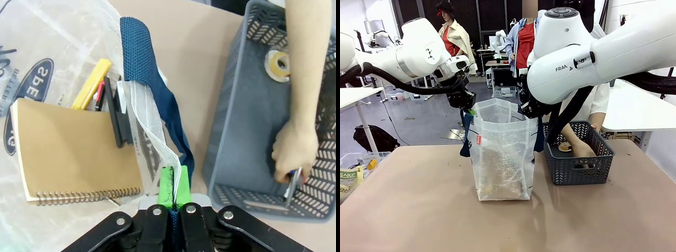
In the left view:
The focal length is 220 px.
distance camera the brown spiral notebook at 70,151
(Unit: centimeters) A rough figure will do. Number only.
28
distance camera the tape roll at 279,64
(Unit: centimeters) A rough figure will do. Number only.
40
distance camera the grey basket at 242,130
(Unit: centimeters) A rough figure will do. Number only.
41
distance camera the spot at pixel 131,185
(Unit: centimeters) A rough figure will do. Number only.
36
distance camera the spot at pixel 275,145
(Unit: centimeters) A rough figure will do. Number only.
39
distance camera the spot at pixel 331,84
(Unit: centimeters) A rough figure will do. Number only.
36
